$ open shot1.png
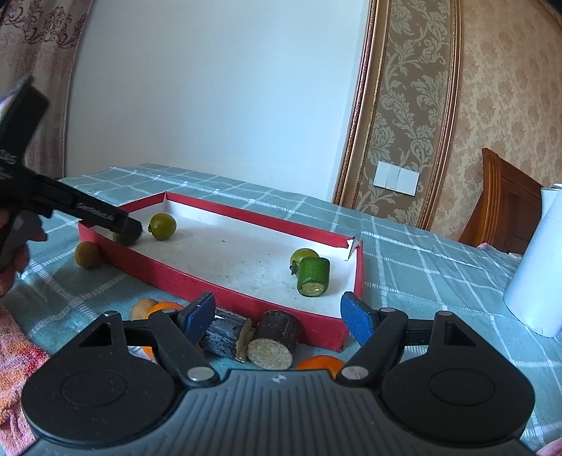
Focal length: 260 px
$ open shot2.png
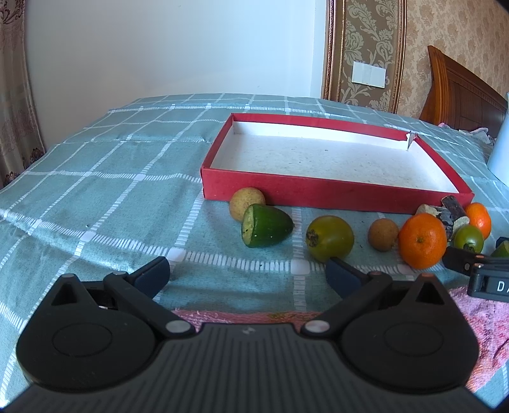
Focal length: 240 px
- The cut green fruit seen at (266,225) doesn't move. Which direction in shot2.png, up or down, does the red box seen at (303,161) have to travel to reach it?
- Down
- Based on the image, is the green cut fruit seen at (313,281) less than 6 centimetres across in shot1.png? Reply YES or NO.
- YES
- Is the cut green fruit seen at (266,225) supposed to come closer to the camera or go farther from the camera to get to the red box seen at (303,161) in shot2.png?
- Farther
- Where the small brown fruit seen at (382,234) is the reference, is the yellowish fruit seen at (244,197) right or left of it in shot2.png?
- Left
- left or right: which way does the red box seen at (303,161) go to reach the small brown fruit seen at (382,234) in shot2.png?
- Right
